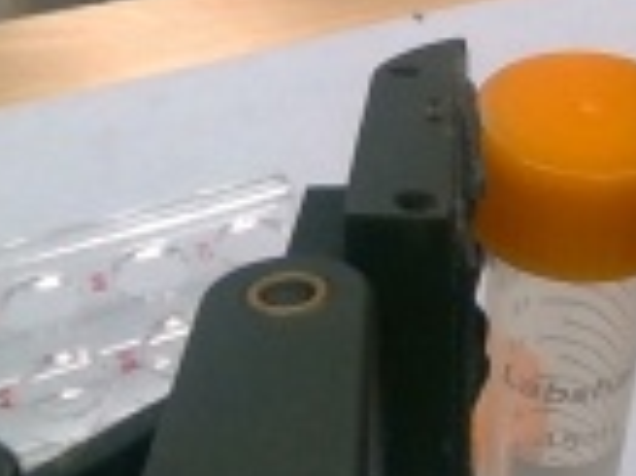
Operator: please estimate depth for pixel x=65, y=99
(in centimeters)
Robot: About 41.8 cm
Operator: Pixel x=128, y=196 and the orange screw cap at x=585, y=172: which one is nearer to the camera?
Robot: The orange screw cap at x=585, y=172
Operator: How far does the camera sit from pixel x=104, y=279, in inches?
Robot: About 9.6 in
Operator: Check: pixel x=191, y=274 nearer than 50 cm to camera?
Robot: Yes
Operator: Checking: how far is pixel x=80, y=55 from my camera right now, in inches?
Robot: About 18.8 in
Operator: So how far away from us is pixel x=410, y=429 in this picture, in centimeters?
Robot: About 8.4 cm
